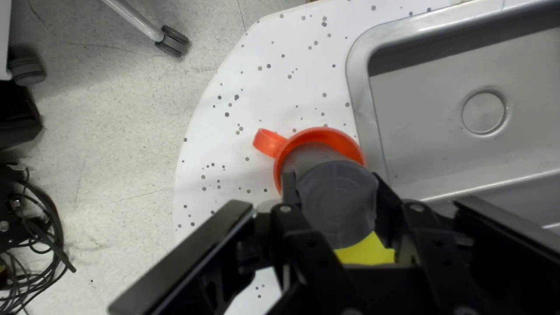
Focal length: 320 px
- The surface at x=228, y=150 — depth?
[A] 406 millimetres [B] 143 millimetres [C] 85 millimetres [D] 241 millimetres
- D
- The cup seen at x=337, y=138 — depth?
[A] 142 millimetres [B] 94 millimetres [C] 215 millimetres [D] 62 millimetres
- C
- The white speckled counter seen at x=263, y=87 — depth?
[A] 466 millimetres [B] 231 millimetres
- B
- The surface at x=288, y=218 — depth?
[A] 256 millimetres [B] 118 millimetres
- B
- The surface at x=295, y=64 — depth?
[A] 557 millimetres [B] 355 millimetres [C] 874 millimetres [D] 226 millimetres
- D
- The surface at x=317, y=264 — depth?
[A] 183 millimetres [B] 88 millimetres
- B
